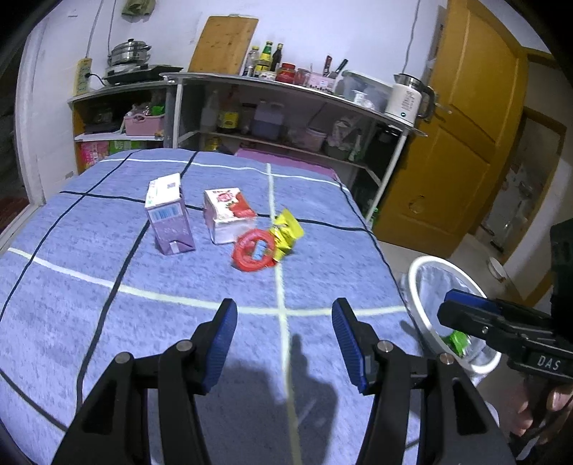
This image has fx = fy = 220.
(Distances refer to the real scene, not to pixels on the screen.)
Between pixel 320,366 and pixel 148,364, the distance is 14.3 centimeters.
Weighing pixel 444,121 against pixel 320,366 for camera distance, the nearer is pixel 320,366.
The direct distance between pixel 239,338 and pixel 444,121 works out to 131.1 centimeters.
